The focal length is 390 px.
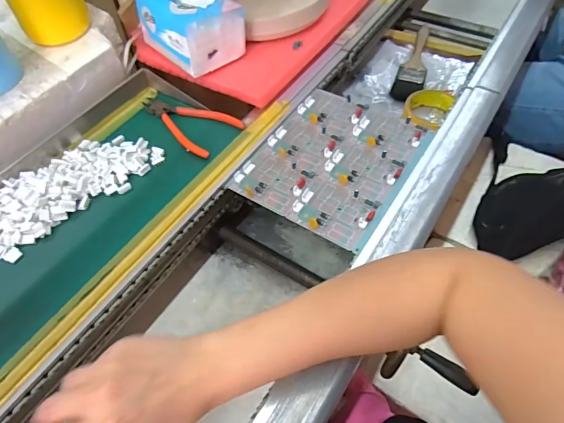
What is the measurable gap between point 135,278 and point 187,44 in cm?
29.2

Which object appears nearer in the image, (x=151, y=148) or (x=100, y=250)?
(x=100, y=250)

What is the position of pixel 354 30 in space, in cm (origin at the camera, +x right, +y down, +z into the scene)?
(11.3, -28.6, 64.0)

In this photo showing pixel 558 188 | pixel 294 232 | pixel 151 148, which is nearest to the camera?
pixel 151 148

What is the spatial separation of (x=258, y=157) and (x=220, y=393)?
29.6cm

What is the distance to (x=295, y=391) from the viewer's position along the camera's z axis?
1.084 ft

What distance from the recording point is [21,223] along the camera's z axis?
1.357 ft

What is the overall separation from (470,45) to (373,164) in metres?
0.41

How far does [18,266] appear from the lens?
400 millimetres

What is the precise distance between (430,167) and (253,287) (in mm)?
260

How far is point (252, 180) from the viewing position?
0.48 metres

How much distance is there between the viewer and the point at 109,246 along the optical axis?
1.403ft

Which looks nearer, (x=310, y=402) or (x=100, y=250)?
(x=310, y=402)

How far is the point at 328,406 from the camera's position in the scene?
33.1 cm

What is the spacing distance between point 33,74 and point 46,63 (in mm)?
23

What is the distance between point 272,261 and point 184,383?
0.23 meters

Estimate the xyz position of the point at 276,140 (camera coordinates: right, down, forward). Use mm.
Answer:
(-8, -92, 513)

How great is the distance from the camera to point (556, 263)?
64.1 cm

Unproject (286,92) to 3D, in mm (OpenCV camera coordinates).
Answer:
(6, -164, 553)

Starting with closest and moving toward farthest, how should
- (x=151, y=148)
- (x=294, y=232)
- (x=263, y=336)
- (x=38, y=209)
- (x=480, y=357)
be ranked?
(x=480, y=357) < (x=263, y=336) < (x=38, y=209) < (x=151, y=148) < (x=294, y=232)

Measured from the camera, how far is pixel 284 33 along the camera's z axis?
563mm

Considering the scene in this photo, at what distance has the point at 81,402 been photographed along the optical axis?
256 mm

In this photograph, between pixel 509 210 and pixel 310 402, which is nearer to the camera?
pixel 310 402
